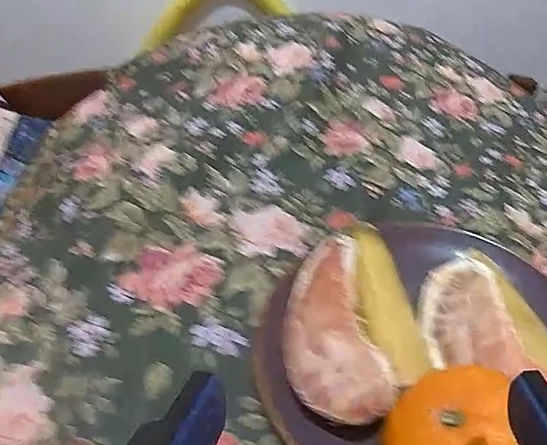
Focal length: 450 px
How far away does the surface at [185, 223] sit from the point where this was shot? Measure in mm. about 315mm
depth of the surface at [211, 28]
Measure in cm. about 61.6cm
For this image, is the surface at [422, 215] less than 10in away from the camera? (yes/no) no
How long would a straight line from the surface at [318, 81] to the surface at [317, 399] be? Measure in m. about 0.353m
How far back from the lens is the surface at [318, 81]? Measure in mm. about 455mm
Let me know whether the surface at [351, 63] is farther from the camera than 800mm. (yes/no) no
